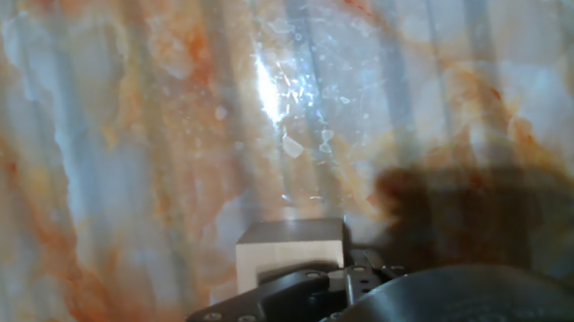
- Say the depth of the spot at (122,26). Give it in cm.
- 24.8 centimetres
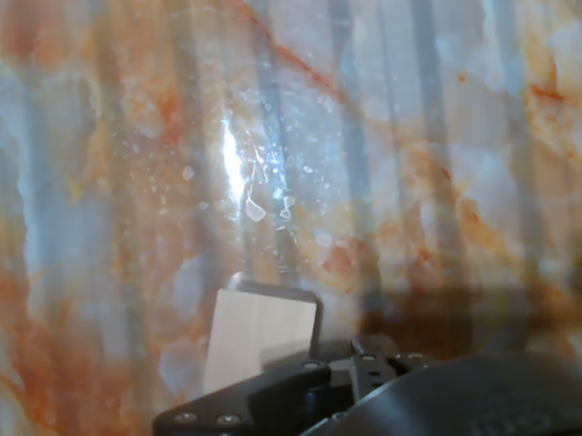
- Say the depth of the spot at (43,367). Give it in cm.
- 31.4 centimetres
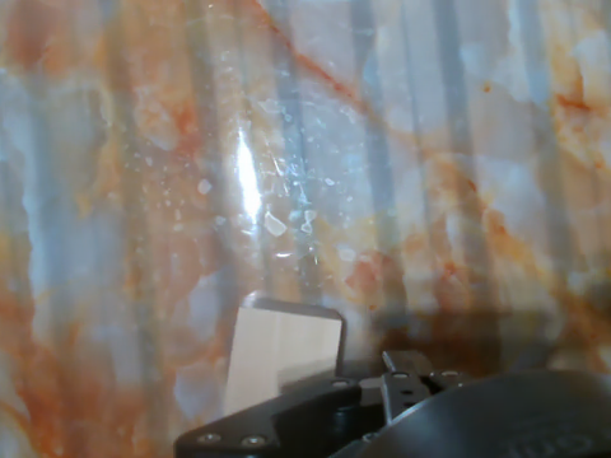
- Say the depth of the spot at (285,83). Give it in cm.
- 31.5 centimetres
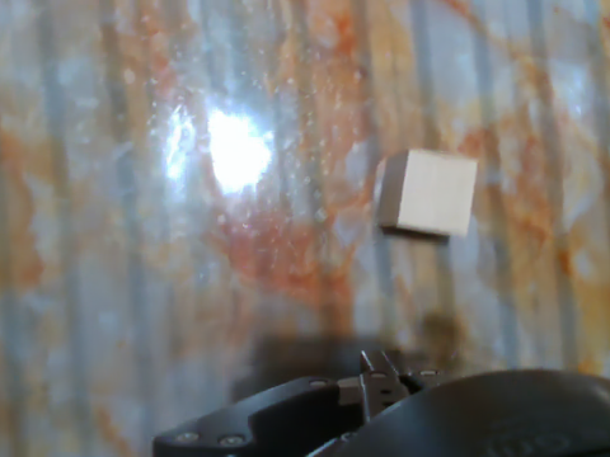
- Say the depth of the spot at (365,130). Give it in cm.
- 43.1 centimetres
